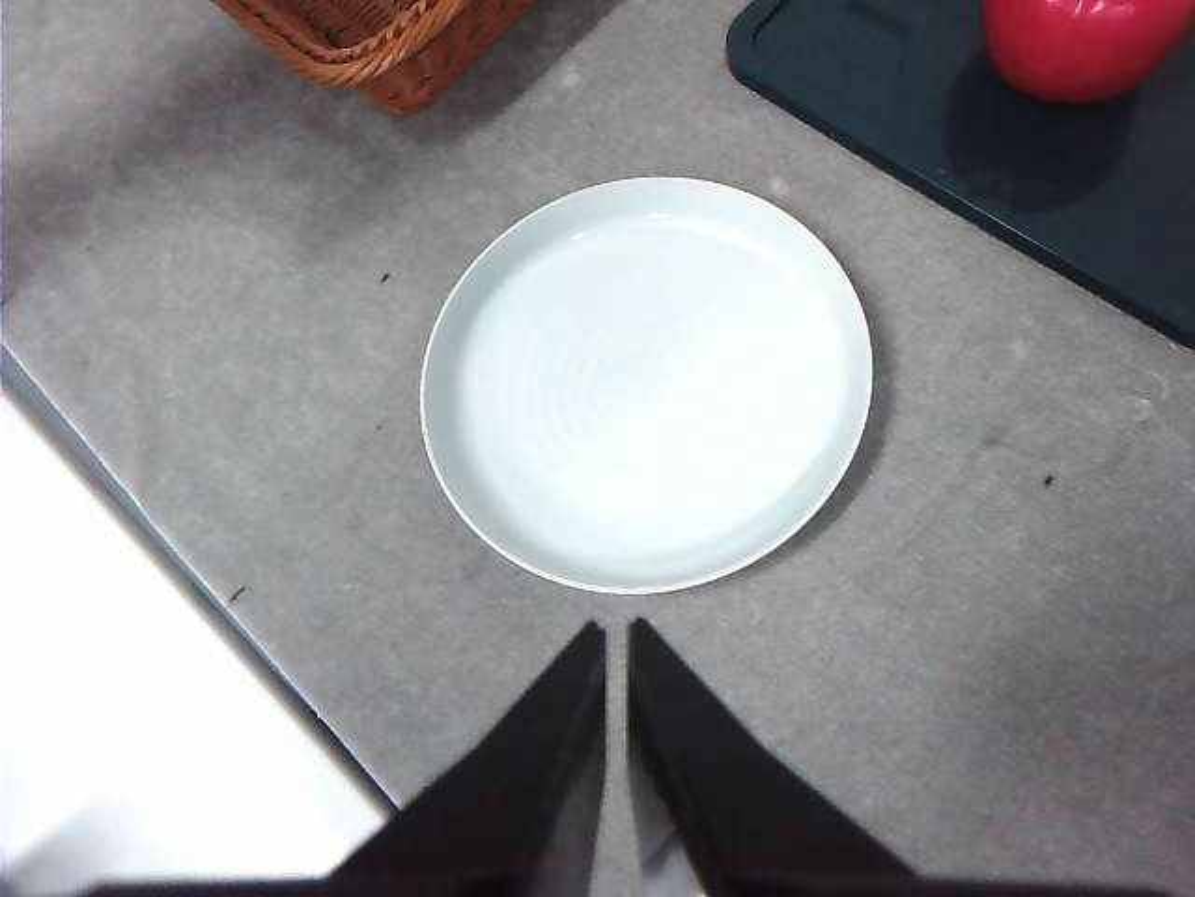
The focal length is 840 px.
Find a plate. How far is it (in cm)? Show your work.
Position in the image: (645, 382)
Opposite edges: (421, 385), (872, 385)
Size in pixels = 872 - 421 = 451 px
Physical size ~ 18.7 cm
Depth = focal length * physical size / size in pixels = 840 * 18.7 / 451 = 34.8 cm
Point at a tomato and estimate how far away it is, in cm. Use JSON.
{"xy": [1083, 40], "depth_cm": 31.8}
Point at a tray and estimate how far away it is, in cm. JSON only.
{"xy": [1046, 169], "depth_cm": 35.7}
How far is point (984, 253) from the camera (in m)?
0.354
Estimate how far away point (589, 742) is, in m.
0.099
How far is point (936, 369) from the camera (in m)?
0.341
